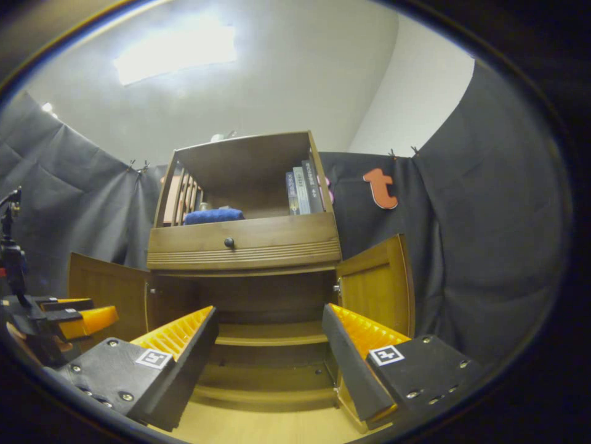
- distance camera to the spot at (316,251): 19 in
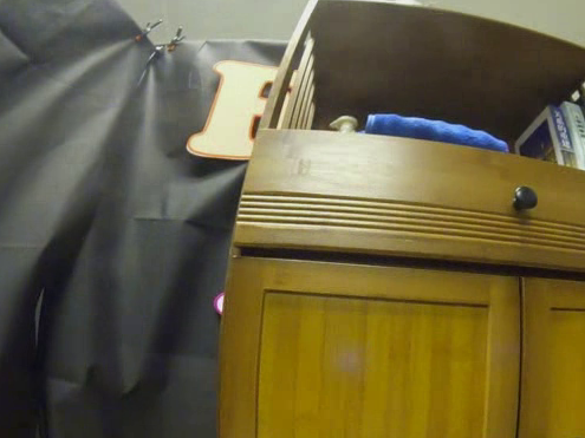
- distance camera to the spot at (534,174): 14 in
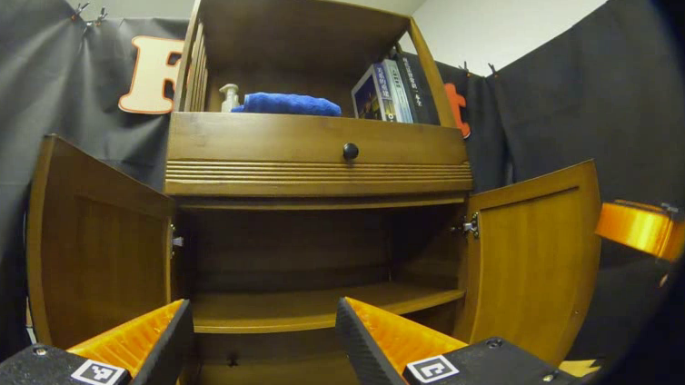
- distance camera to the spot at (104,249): 7 in
